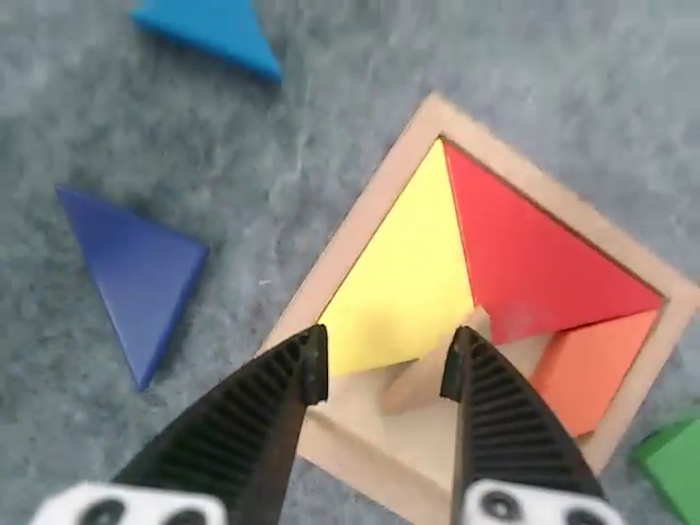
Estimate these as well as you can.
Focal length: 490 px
camera depth of the red triangle near (524, 256): 171 mm
point-to-point distance the square wooden tray near (365, 218)–the red triangle near (524, 256): 57 mm
distance from camera to point (465, 434): 90 mm
